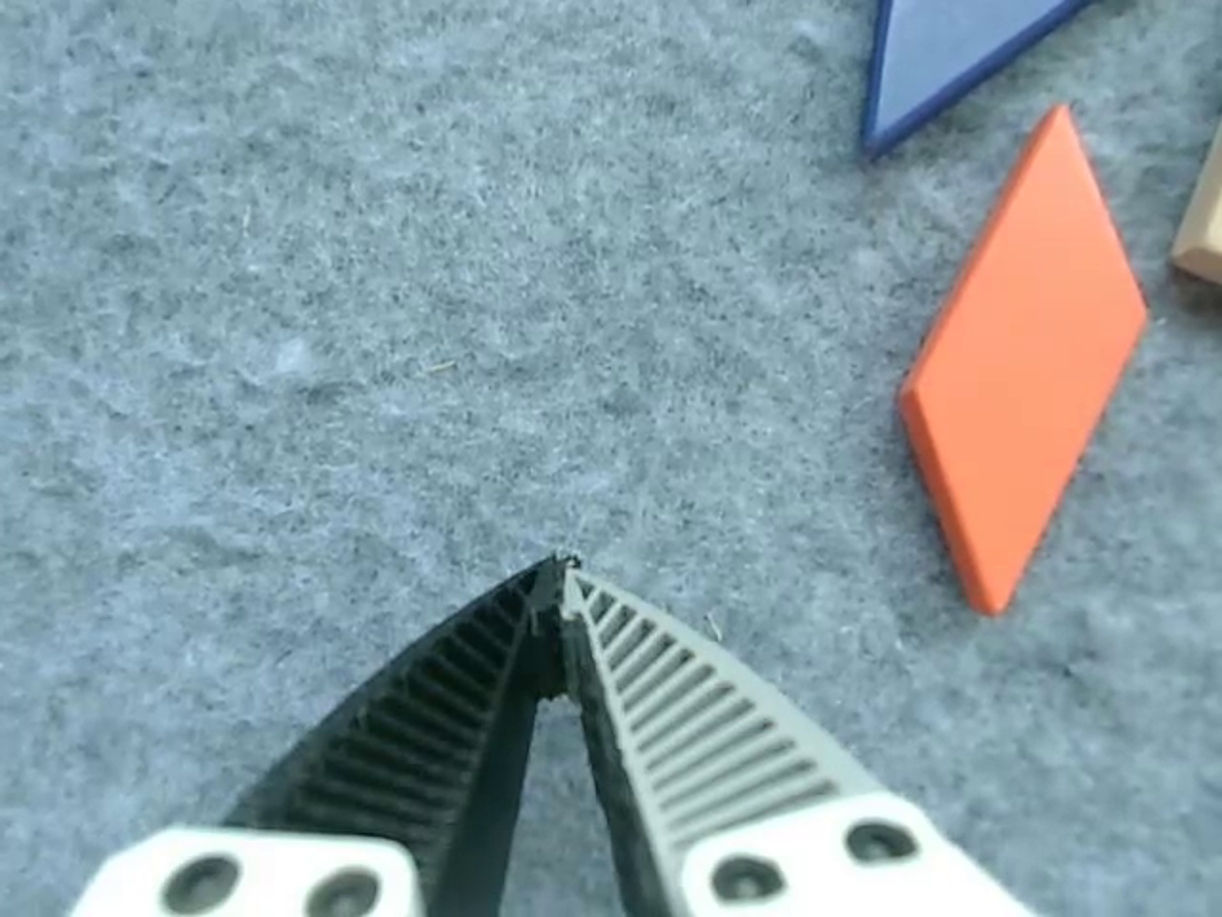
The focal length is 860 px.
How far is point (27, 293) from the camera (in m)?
0.141
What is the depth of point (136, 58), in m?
0.143
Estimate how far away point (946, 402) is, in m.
0.122
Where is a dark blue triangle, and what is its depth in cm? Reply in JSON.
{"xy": [946, 46], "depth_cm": 12.7}
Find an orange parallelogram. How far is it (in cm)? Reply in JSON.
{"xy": [1026, 365], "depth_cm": 12.2}
